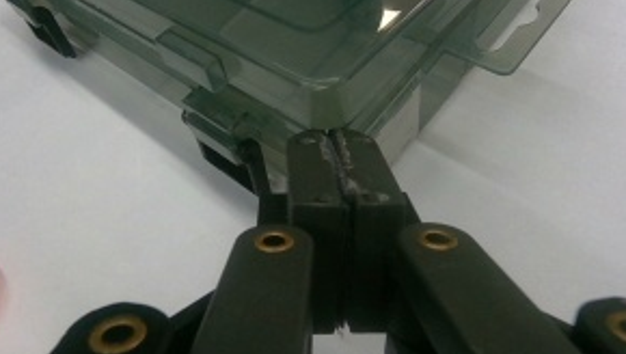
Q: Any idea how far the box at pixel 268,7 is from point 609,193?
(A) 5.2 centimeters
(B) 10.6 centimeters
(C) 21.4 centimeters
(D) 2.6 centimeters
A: B
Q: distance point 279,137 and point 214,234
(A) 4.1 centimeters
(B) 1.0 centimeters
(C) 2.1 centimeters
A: A
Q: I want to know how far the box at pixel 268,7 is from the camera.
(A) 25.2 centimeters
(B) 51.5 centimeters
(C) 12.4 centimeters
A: C
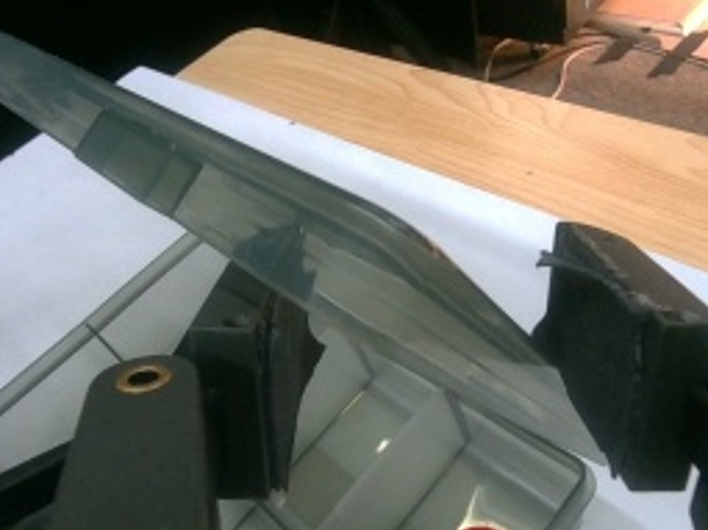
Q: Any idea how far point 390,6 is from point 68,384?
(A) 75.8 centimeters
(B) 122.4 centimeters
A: B
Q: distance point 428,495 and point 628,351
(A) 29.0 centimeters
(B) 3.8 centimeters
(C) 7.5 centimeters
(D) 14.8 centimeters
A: D
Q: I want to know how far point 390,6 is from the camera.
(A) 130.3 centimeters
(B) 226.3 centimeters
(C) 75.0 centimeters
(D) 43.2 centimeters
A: A
